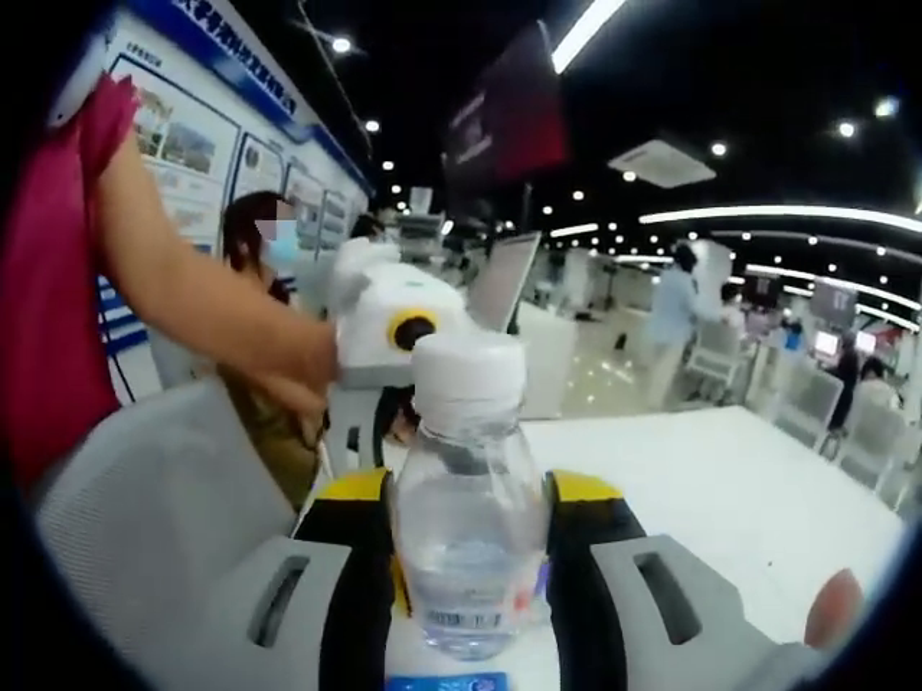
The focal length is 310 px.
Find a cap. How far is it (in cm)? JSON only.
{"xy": [468, 382], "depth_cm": 7.9}
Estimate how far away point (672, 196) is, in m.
3.495
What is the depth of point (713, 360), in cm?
204.5
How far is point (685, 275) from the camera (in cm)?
216.1
